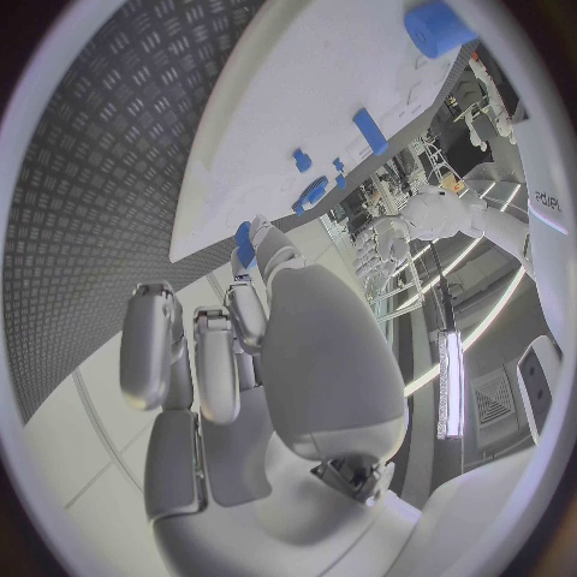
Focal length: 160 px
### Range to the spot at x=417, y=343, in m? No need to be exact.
2.13 m.

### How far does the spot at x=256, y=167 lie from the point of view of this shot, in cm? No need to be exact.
12 cm.

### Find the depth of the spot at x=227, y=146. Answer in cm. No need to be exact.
8 cm.

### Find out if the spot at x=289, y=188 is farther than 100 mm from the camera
Yes.

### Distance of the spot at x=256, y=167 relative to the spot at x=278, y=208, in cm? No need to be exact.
15 cm.

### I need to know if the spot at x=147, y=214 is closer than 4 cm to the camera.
No.

